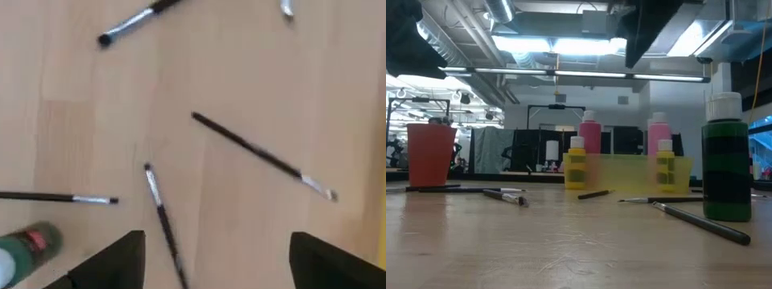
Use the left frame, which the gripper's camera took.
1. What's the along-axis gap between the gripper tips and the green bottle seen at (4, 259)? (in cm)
8.4
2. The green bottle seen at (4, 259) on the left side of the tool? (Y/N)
Y
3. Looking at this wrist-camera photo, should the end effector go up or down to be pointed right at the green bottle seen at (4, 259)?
down
